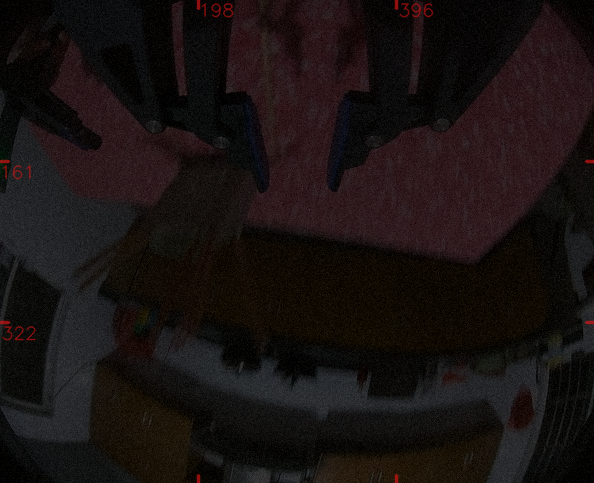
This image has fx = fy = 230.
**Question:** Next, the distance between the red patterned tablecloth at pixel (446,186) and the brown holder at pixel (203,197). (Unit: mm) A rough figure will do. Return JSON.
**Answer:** {"estimate_mm": 333}

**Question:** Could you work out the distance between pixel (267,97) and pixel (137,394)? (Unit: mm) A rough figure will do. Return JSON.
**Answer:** {"estimate_mm": 2065}

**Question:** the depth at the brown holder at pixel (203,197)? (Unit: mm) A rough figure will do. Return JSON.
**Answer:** {"estimate_mm": 266}

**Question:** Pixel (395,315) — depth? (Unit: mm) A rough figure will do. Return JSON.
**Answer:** {"estimate_mm": 1266}

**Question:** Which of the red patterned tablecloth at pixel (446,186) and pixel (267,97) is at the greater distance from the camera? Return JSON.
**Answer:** {"estimate": "red patterned tablecloth at pixel (446,186)"}

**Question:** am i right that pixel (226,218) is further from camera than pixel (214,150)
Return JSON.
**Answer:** {"estimate": false}

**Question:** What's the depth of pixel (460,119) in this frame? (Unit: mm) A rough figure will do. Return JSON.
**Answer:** {"estimate_mm": 184}

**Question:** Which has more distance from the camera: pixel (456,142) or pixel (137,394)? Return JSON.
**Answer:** {"estimate": "pixel (137,394)"}

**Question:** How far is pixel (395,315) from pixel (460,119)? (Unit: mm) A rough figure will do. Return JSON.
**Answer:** {"estimate_mm": 1304}

